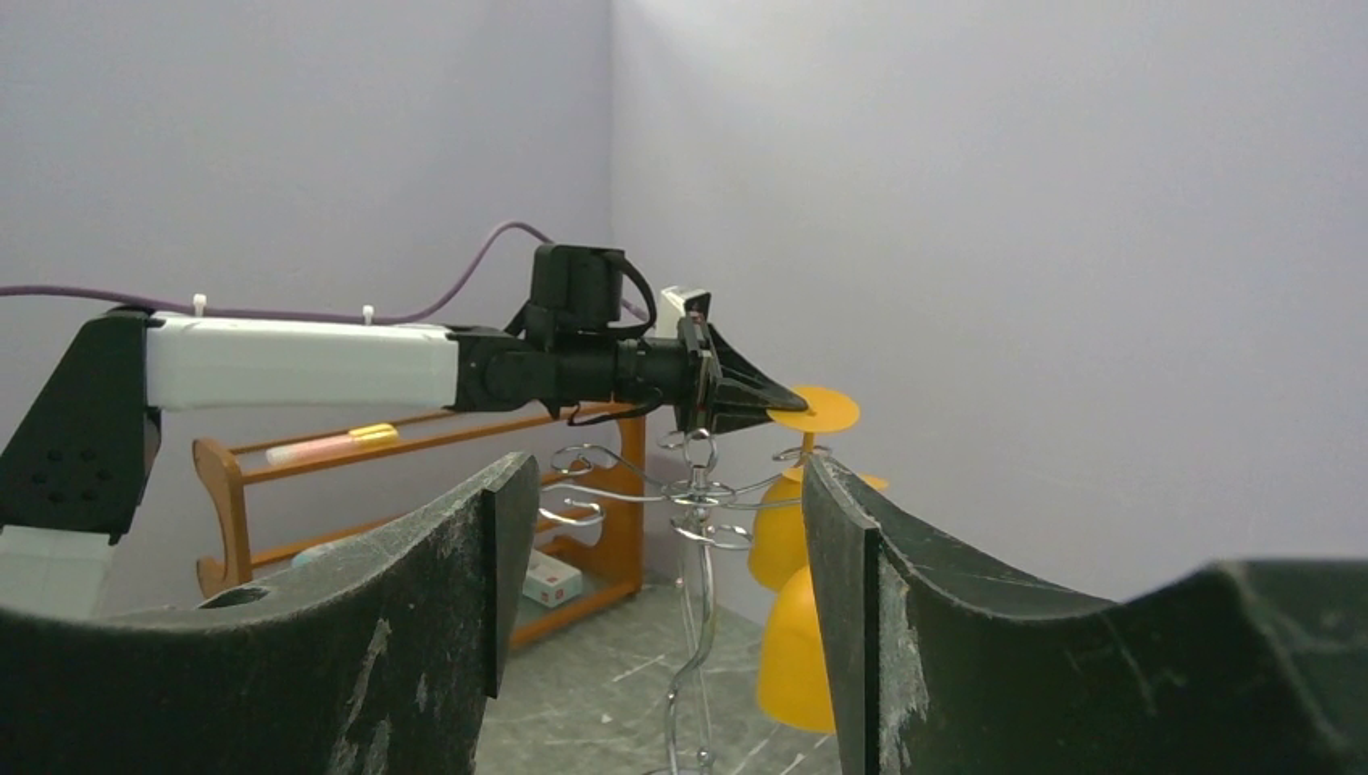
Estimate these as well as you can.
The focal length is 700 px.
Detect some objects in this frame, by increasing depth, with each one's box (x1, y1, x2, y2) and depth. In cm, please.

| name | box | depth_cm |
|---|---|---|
| white box | [523, 551, 582, 607] | 93.2 |
| wooden rack | [192, 404, 645, 646] | 99.5 |

